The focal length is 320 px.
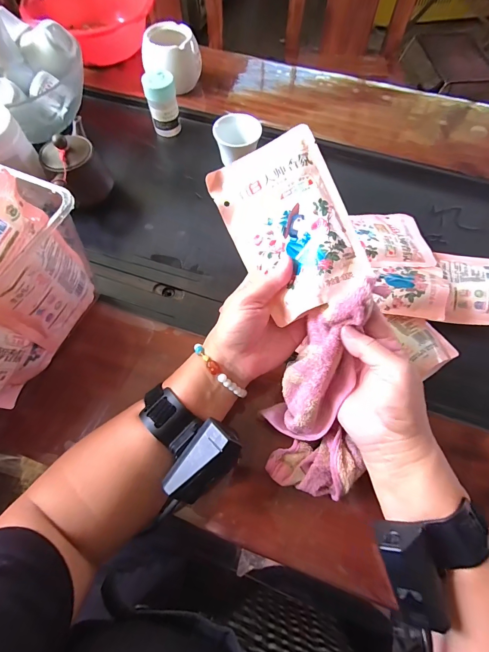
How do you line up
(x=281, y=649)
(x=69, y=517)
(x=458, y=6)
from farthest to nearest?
1. (x=458, y=6)
2. (x=281, y=649)
3. (x=69, y=517)

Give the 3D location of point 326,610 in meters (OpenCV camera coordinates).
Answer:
(0.100, 0.349, 0.394)

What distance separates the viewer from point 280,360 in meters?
0.316

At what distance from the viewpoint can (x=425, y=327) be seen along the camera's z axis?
38.7 cm

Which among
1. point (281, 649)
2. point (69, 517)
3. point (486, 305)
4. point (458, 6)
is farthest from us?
point (458, 6)

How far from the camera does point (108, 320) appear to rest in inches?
17.71

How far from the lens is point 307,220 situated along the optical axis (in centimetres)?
28.8

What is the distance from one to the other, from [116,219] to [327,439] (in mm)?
428

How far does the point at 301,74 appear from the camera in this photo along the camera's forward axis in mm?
608

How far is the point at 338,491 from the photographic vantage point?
0.299 metres

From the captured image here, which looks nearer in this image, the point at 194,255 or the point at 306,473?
the point at 306,473

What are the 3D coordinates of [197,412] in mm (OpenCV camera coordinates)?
(-42, 77, 288)

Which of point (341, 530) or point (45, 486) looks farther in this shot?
point (341, 530)

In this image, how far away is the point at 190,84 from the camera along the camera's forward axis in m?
0.566

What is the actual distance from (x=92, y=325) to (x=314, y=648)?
1.398 ft

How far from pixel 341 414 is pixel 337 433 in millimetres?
27

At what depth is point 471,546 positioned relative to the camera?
0.233 m

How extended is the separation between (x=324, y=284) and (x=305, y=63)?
4.559 feet

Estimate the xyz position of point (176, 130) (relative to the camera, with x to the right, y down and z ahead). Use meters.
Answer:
(-0.121, -0.346, 0.568)

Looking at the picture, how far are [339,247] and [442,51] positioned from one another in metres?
1.903

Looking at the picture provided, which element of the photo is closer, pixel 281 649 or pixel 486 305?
pixel 281 649

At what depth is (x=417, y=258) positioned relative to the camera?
1.424 feet

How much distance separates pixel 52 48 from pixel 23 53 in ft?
0.153
